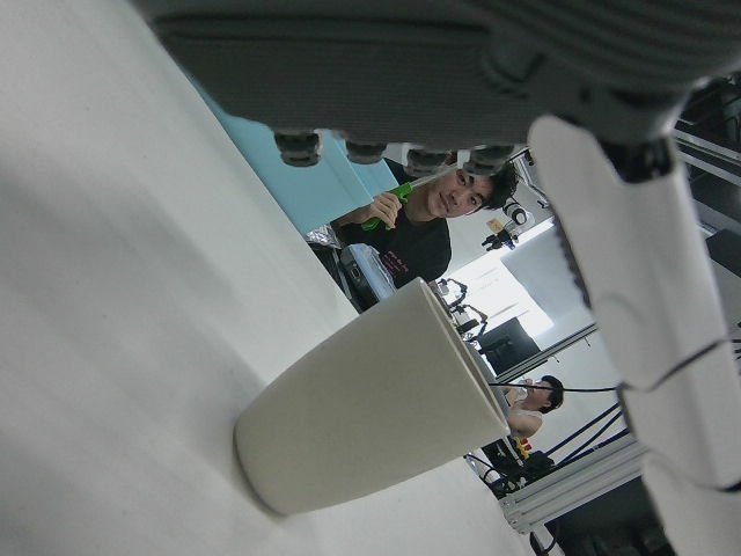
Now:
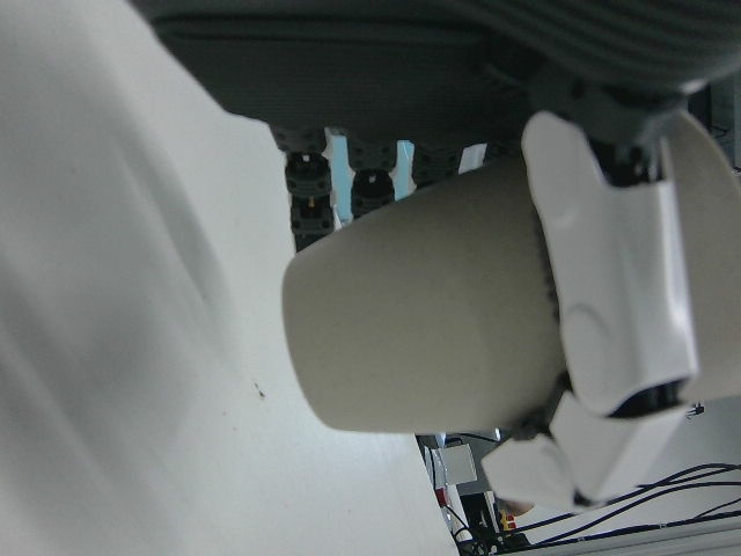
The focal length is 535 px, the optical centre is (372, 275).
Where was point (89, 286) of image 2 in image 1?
[153, 409]
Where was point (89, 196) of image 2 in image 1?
[122, 330]
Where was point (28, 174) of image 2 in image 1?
[76, 337]
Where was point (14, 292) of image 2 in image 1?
[108, 443]
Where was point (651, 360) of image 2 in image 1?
moved
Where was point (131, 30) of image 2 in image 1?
[90, 157]
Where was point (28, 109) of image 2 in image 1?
[53, 279]
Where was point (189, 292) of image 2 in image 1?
[219, 373]
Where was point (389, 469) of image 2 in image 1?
hidden
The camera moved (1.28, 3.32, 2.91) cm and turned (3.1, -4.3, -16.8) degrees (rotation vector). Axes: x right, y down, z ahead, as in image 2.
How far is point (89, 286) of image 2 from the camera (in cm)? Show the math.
In image 1: (153, 409)
Lens distortion: small
Without the rotation = (153, 409) rotated by (-3.1, 4.3, 16.8) degrees = (163, 373)
Disparity in y = 373 - 286 = 87 px
Pixels from centre = 373 - 275 = 98 px
Depth = (focal length * move down - pixels from centre * move ahead) / disparity = (535 * 3.32 - 98 * 2.91) / 87 = (1776.2 - 285.18) / 87 = 1491.02 / 87 = 17.1 cm
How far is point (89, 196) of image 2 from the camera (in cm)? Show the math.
In image 1: (122, 330)
Lens distortion: small
Without the rotation = (122, 330) rotated by (-3.1, 4.3, 16.8) degrees = (159, 290)
Disparity in y = 290 - 196 = 94 px
Pixels from centre = 290 - 275 = 15 px
Depth = (focal length * move down - pixels from centre * move ahead) / disparity = (535 * 3.32 - 15 * 2.91) / 94 = (1776.2 - 43.65) / 94 = 1732.55 / 94 = 18.4 cm
